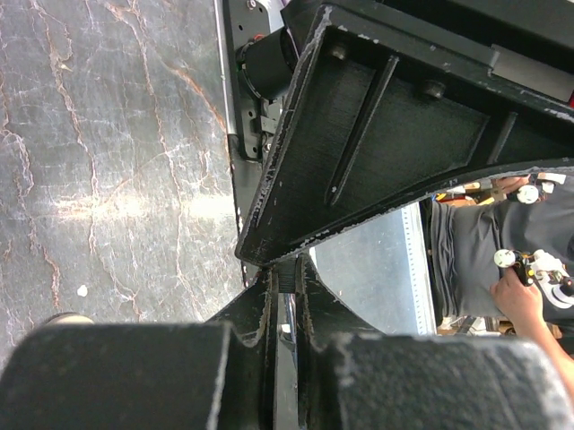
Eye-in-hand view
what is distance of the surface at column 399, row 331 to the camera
About 34 millimetres.
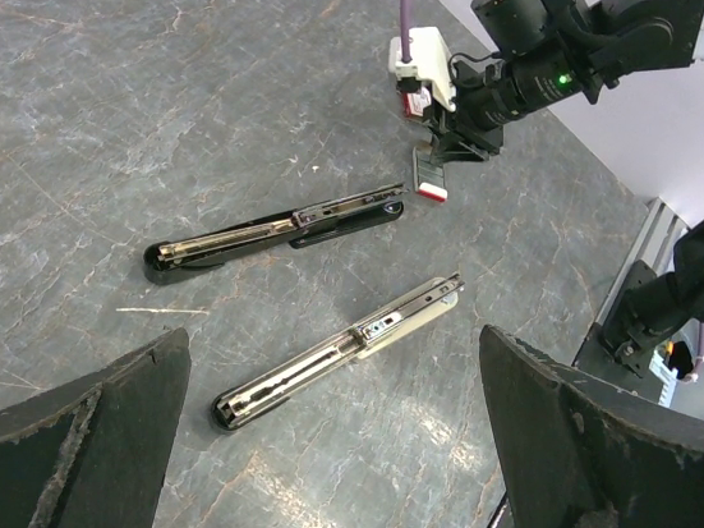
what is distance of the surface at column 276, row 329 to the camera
About 423 millimetres.
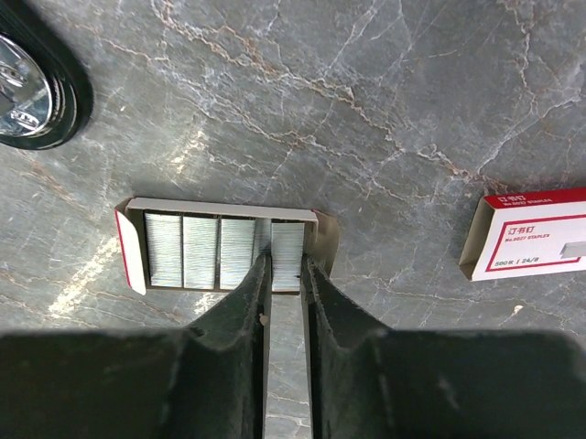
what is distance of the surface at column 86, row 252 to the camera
About 142 millimetres.
